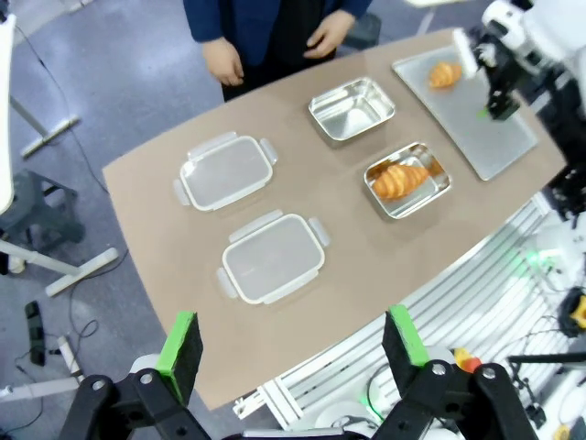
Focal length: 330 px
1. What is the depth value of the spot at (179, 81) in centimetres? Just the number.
186.1
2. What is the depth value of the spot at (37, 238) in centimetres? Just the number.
150.0
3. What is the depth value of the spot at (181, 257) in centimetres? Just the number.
65.1
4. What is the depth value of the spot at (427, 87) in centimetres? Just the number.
81.7
